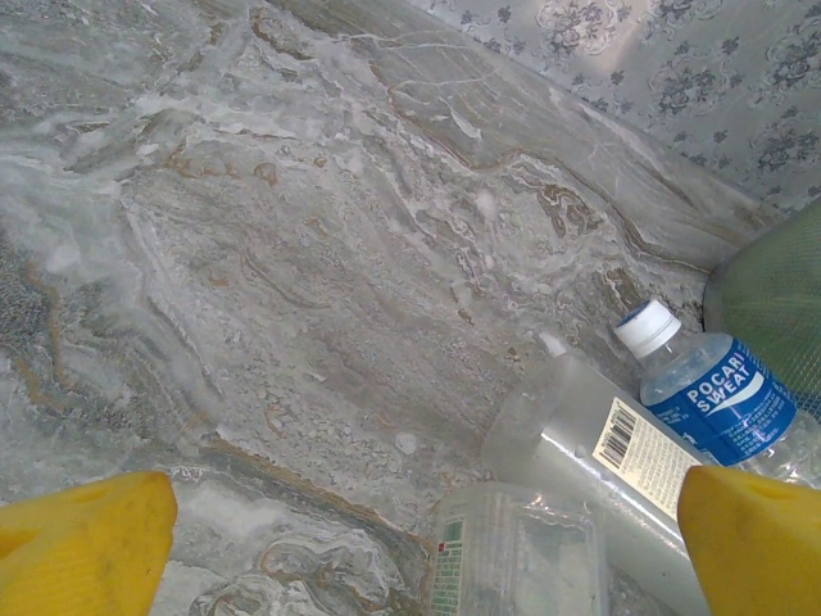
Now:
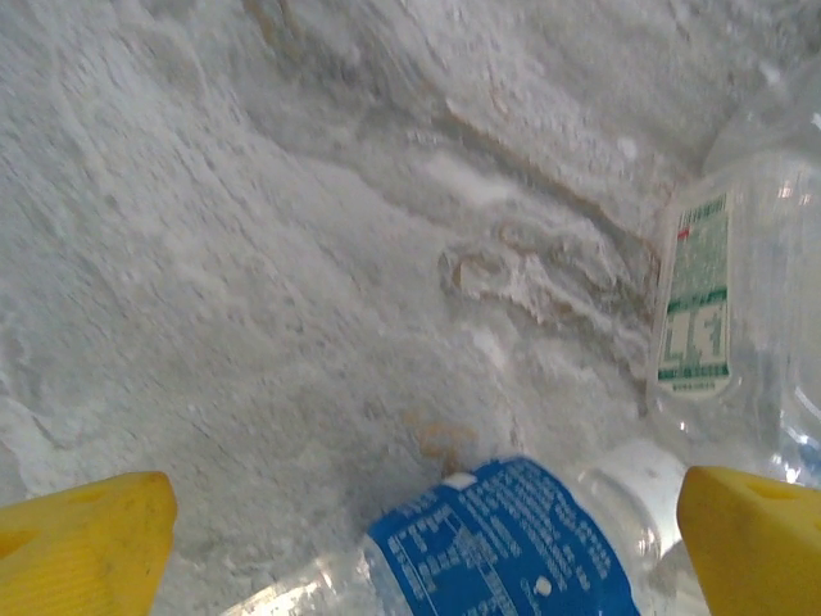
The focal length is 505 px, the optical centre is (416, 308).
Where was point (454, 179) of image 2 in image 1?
[218, 511]
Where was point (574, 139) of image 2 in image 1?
[350, 444]
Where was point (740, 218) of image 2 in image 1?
[469, 554]
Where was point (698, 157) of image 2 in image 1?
[480, 437]
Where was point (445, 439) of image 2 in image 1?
out of view
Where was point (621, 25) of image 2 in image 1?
[404, 319]
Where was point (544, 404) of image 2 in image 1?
out of view
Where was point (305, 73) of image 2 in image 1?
[68, 425]
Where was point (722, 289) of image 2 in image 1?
out of view
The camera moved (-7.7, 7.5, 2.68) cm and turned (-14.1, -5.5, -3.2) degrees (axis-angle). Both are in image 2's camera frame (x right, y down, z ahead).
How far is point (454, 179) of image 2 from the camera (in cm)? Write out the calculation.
Match in image 1: (218, 511)
Lens distortion: small
Corrected for the turn = (218, 511) rotated by (14.1, 5.5, 3.2) degrees = (276, 364)
Parallax in y = 364 − 179 = 185 px
Pixels from centre = 364 − 308 = 56 px
Depth = (focal length × move down − pixels from centre × move ahead) ÷ parallax = (505 × 7.5 − 56 × 2.68) ÷ 185 = (3787.5 − 150.08) ÷ 185 = 3637.42 ÷ 185 = 19.7 cm
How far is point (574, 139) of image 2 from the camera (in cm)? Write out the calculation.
Match in image 1: (350, 444)
Lens distortion: small
Corrected for the turn = (350, 444) rotated by (14.1, 5.5, 3.2) degrees = (397, 314)
Parallax in x = 397 − 574 = -177 px
Pixels from centre = 397 − 416 = -19 px
Depth = (focal length × move right − pixels from centre × move ahead) ÷ parallax = (505 × (-7.7) − (-19) × 2.68) ÷ (-177) = (-3888.5 − (-50.92)) ÷ (-177) = -3837.58 ÷ (-177) = 21.7 cm
